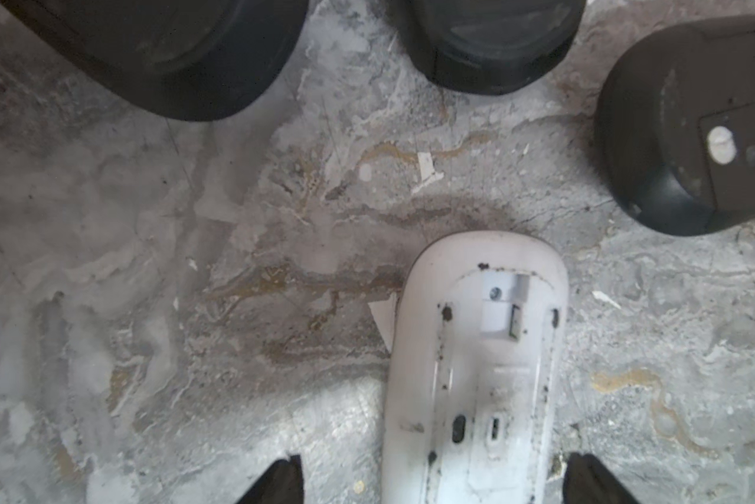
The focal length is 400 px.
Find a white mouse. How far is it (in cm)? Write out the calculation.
Pixel: (481, 309)
Edge pixels: (385, 403), (551, 423)
Span in pixels = sqrt((551 - 385)^2 + (423 - 403)^2) = 167 px
Physical span: about 5.2 cm
Depth = focal length * physical span / span in pixels = 400 * 5.2 / 167 = 12.5 cm
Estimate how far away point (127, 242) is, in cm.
11.5
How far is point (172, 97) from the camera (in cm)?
8.6
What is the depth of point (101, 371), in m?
0.119
